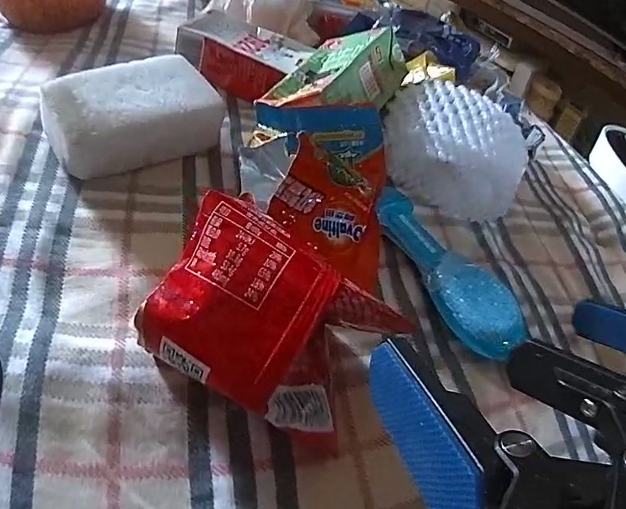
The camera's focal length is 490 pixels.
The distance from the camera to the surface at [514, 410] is 0.18 meters.
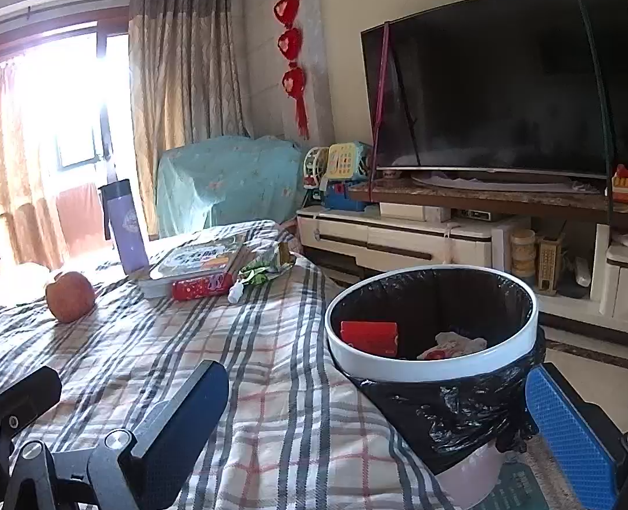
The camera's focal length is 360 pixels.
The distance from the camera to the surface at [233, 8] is 2.47 meters.
